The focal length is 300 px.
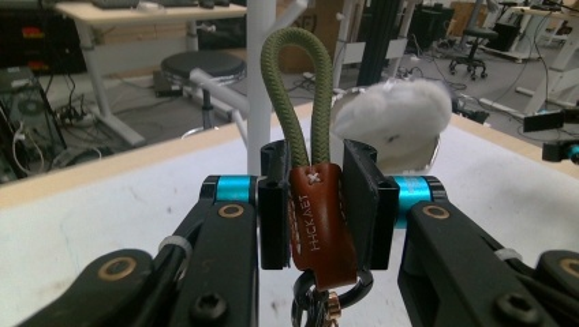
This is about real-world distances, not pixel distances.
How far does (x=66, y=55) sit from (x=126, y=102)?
71.2 cm

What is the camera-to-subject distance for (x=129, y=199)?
0.33 m

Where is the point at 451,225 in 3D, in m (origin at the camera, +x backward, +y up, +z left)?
(-0.069, -0.015, -0.038)

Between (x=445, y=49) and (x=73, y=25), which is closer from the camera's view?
(x=73, y=25)

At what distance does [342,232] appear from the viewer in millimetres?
93

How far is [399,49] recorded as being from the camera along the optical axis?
97.04 inches

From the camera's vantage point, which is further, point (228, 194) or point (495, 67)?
point (495, 67)

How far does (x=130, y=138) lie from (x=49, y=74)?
1.29 meters

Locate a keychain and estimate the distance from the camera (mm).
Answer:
(317, 210), 94 mm

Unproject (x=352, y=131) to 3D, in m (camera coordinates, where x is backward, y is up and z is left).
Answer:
(-0.286, 0.031, -0.061)

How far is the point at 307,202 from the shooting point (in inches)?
3.77

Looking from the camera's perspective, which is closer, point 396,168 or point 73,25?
point 396,168

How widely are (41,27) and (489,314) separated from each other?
9.081ft

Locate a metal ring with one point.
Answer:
(328, 300)

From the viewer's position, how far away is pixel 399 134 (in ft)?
0.98

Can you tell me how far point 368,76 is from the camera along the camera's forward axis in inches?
57.38

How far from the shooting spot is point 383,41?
4.499 ft

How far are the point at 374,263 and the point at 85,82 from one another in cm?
258.0

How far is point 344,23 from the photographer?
6.880 ft
